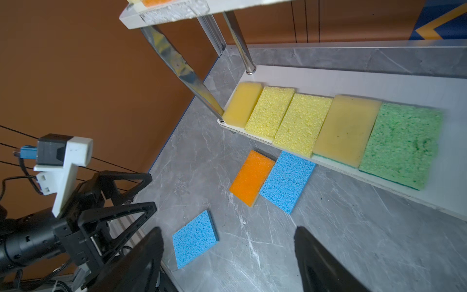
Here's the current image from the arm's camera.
(1) If this photo were mirrored left to right, would the green sponge at pixel (401,149) end up on the right half?
Solution: No
(2) If the camera panned right, would the green sponge at pixel (401,149)'s distance from the centre of the view grow?
Solution: No
